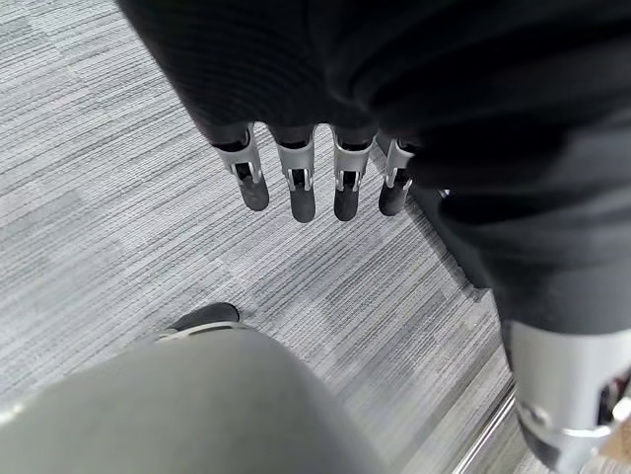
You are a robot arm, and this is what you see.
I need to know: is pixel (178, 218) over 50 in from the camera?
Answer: no
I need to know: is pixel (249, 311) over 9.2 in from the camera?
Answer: yes
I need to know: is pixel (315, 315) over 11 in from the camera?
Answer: yes
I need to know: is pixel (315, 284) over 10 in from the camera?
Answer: yes
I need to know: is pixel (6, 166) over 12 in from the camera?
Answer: yes
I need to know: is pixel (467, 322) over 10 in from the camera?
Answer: yes
